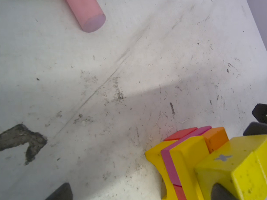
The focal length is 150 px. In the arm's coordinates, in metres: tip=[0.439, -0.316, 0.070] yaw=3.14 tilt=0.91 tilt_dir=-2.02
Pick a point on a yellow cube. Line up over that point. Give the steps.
Yellow cube: at (241, 172)
Spot straight below the gripper: (115, 184)
Offset right in the image ≈ 0.047 m
Offset up in the image ≈ 0.012 m
Image right, in the arm's axes = (cos(yaw), sin(yaw)) = (cos(3.14), sin(3.14)) = (-1.000, 0.002)
Image up, in the arm's axes = (-sin(yaw), cos(yaw)) = (-0.002, -1.000)
Move = offset right · image right + offset up · image up = 0.047 · (-1.000, 0.002) + 0.012 · (-0.002, -1.000) = (-0.047, -0.012) m
Target = tip + move = (0.439, -0.316) + (-0.047, -0.012) = (0.392, -0.328) m
Distance to move = √((-0.047)² + (-0.012)²) = 0.049 m
Lined up before moving (within 0.02 m)? 0.049 ≥ 0.02, so no
